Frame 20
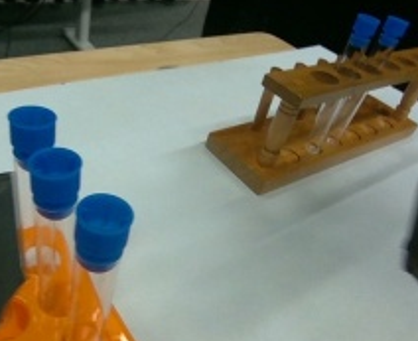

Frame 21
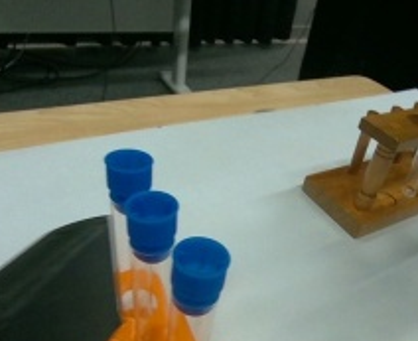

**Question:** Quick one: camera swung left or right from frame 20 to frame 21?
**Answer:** Left.

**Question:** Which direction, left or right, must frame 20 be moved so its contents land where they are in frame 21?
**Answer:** Right.

